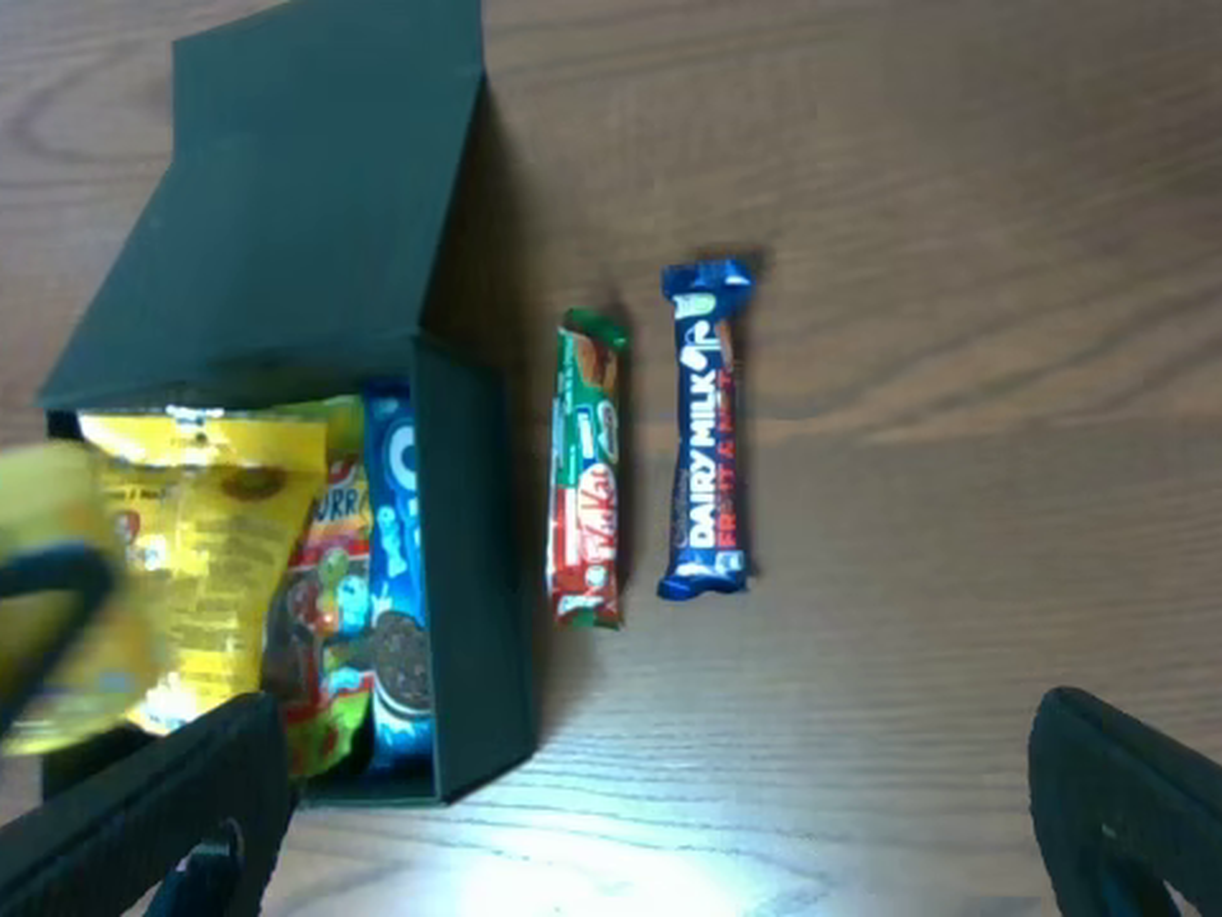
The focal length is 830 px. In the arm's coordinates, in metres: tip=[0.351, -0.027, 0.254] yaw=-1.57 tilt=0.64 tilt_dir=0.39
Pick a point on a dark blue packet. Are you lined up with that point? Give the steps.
Dark blue packet: pixel (709, 289)
Where the gripper would land if it went straight down: (821, 634)
Gap right in the picture ~ -0.042 m
Gap up in the picture ~ 0.146 m
Picture right, in the arm's axes = (cos(yaw), sin(yaw)) = (cos(-1.57), sin(-1.57)) = (0.001, -1.000)
Picture up, in the arm's axes = (-sin(yaw), cos(yaw)) = (1.000, 0.001)
Move = gap right * picture right + gap up * picture up = -0.042 * (0.001, -1.000) + 0.146 * (1.000, 0.001) = (0.146, 0.042) m
Goal = tip + move = (0.351, -0.027) + (0.146, 0.042) = (0.497, 0.015) m
Length of the move = sqrt(0.146**2 + 0.042**2) = 0.152 m
Lined up (within 0.02 m)? 0.152 >= 0.02, so no
